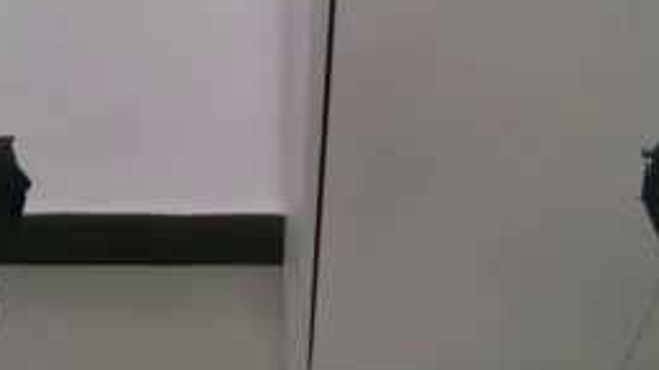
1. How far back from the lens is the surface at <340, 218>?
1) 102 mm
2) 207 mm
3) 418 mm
3)
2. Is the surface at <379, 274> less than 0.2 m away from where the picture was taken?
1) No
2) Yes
1)
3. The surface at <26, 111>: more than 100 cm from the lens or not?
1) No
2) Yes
1)
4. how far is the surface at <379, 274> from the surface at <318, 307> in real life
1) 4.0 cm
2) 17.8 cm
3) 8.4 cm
1)
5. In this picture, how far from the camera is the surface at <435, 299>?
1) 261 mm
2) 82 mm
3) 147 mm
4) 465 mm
4)
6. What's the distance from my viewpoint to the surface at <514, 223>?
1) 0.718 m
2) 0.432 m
2)
